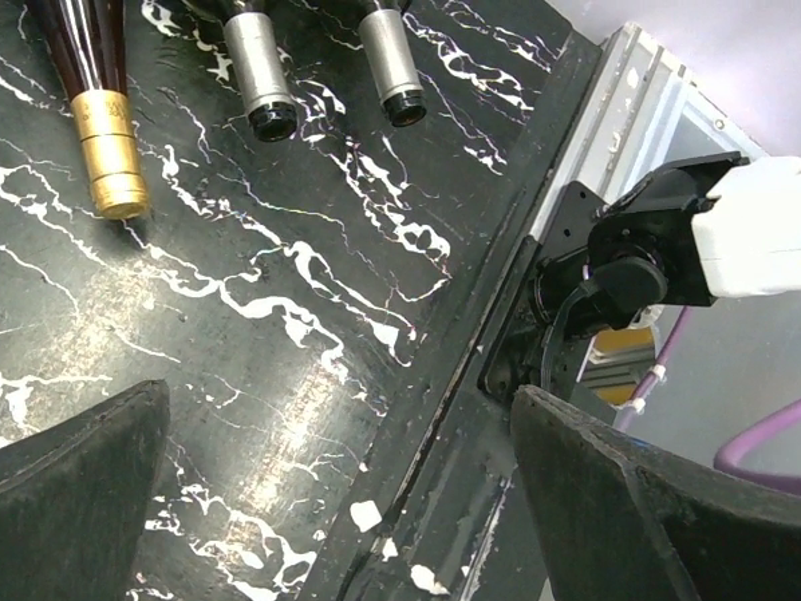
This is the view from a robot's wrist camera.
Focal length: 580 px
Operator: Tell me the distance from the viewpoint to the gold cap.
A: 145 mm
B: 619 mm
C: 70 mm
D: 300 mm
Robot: D: 300 mm
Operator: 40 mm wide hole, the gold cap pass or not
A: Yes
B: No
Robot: A: Yes
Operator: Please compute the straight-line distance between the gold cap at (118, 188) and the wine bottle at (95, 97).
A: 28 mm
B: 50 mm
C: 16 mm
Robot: B: 50 mm
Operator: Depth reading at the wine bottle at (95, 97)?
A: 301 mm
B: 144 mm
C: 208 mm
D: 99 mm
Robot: A: 301 mm
